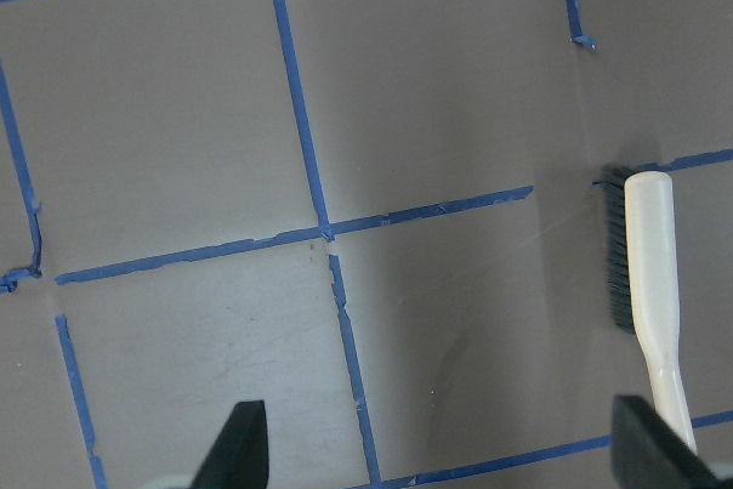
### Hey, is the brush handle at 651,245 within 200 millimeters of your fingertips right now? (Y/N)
N.

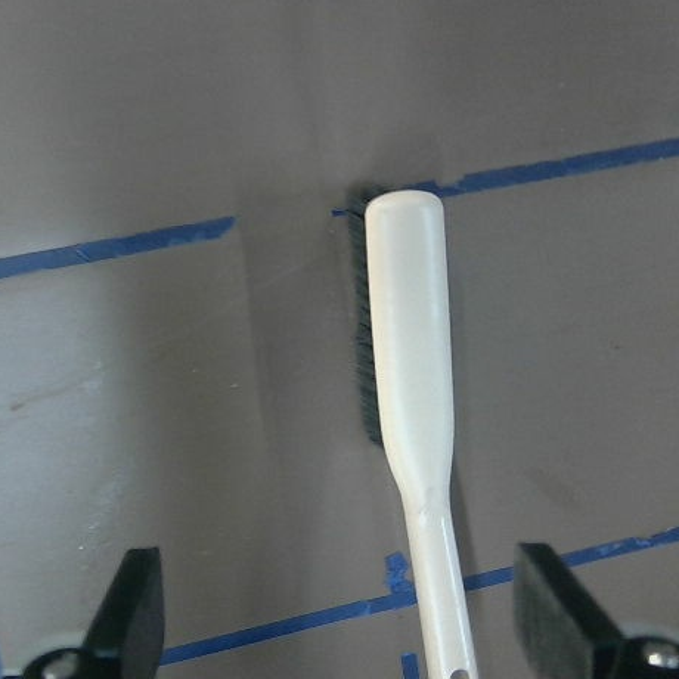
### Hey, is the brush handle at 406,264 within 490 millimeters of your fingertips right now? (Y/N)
Y.

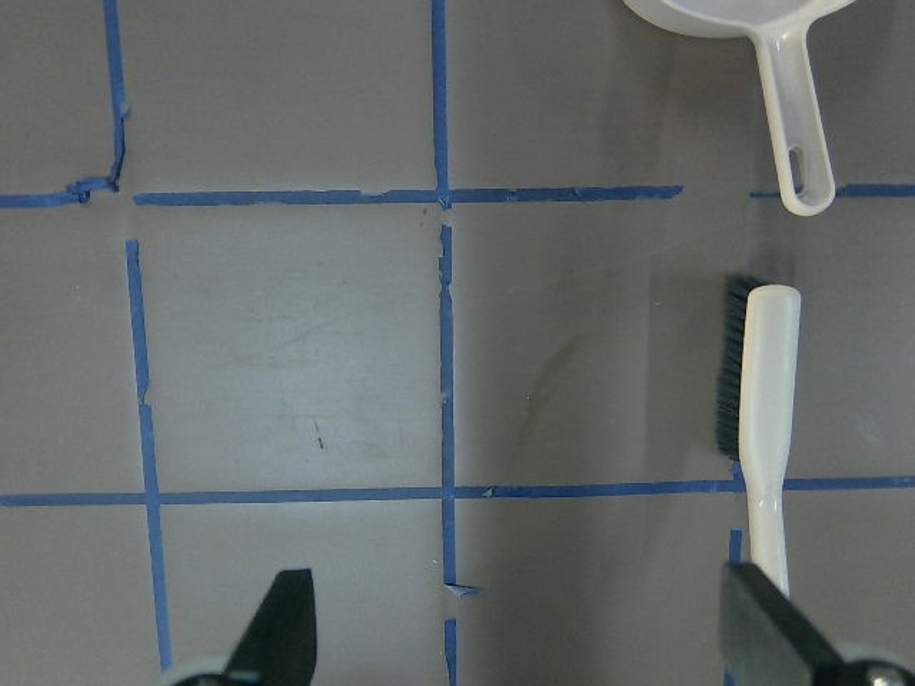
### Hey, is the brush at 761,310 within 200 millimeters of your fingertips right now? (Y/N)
N.

